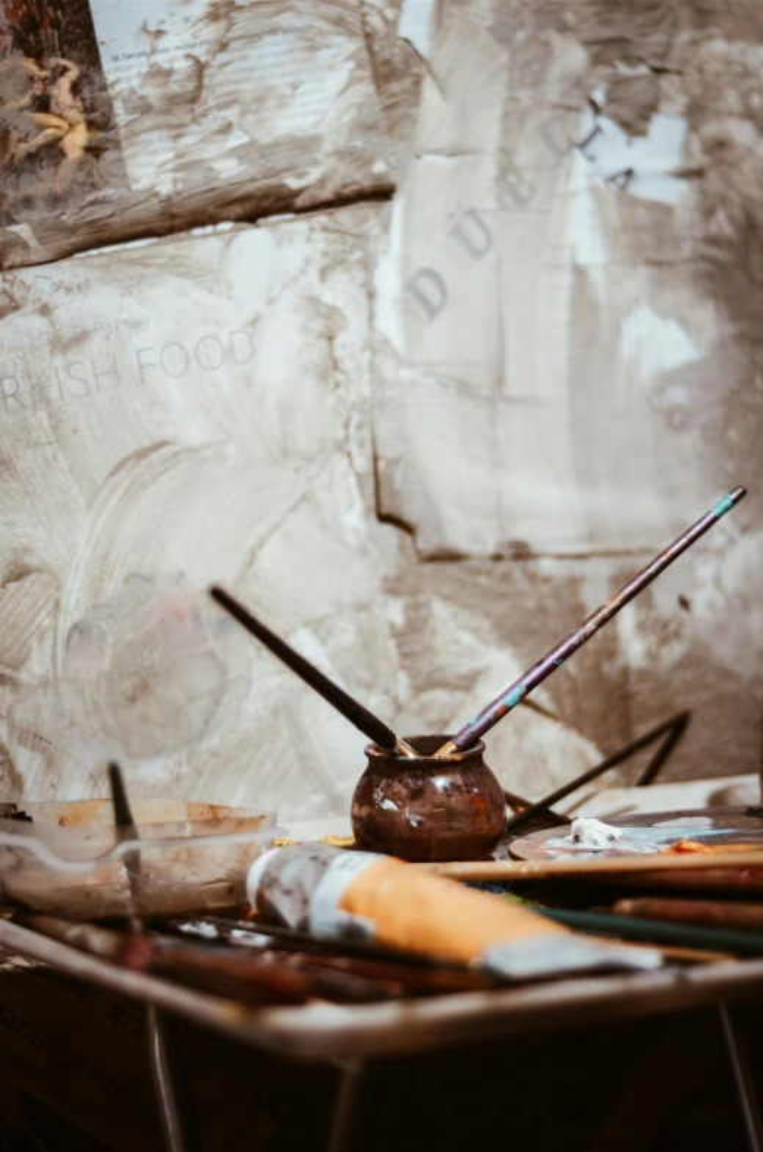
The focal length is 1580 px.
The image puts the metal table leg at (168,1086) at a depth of 69.9 cm.
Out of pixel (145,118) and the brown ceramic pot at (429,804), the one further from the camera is pixel (145,118).
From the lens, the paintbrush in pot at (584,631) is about 75.7 cm away.
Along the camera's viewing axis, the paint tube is 57.8 cm out.
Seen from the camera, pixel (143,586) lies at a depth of 93.6 cm.
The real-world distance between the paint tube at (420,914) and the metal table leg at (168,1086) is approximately 19.2 cm.
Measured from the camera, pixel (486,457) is 101.7 cm away.
